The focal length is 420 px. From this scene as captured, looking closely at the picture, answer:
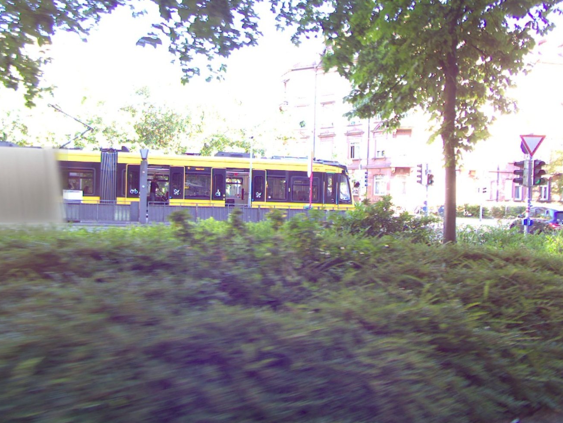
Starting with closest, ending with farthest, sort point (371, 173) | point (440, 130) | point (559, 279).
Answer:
point (559, 279) → point (440, 130) → point (371, 173)

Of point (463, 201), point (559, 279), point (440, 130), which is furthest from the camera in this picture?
point (463, 201)

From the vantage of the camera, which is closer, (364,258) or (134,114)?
(364,258)

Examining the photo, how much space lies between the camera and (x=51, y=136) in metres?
33.4

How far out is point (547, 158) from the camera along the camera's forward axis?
4630 centimetres

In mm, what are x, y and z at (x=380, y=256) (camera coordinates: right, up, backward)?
(1190, -529, -5362)

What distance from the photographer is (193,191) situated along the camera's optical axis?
20803 millimetres

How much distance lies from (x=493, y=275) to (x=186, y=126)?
30.9 m

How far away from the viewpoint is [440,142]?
28.1 ft

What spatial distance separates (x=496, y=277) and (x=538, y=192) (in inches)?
2004

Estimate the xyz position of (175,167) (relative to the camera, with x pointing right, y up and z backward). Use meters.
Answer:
(-5.21, 2.08, -20.39)

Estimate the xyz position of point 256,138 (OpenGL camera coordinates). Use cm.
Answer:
(-229, 612, -3723)

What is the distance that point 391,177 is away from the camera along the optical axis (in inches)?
1737

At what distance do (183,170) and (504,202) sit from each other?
33685 mm

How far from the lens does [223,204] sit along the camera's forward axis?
77.4ft

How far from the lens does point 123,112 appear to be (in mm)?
35808

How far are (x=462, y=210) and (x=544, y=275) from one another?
40.7 m

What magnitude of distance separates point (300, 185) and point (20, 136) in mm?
25315

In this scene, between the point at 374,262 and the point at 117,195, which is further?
the point at 117,195

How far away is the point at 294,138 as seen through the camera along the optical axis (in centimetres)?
5072

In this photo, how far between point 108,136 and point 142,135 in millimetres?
3013

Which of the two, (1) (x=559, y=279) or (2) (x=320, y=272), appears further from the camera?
(2) (x=320, y=272)

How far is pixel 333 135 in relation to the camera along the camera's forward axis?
48.6m
